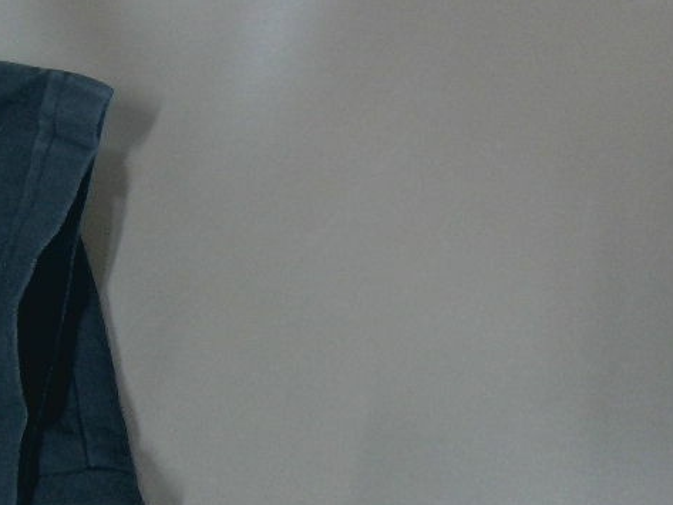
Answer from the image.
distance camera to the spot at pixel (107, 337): 11in
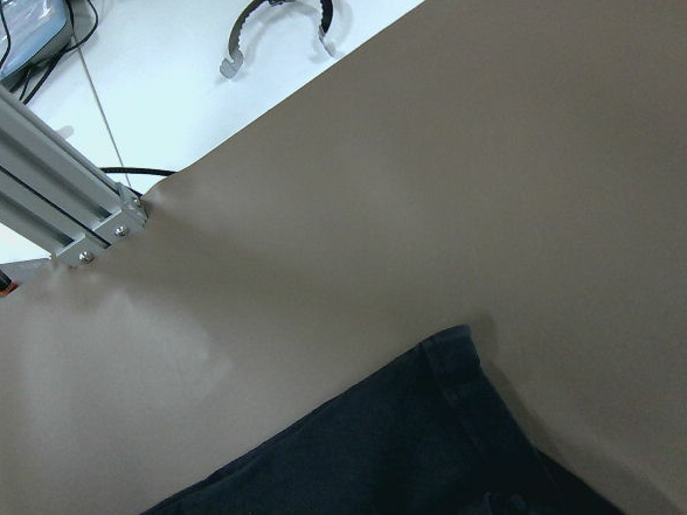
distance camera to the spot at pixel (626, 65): 13in
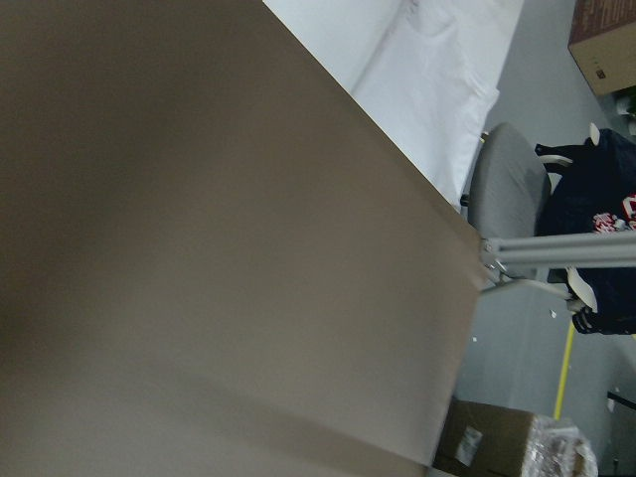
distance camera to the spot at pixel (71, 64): 13in
